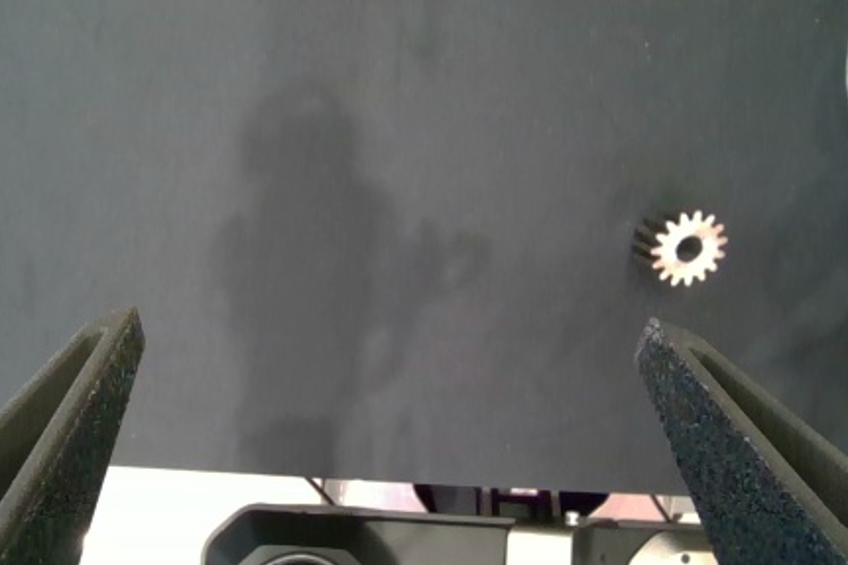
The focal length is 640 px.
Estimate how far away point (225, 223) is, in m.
0.366
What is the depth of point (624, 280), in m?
0.383
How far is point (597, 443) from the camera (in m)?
0.423
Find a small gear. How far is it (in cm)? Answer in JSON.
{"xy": [677, 245], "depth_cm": 35.2}
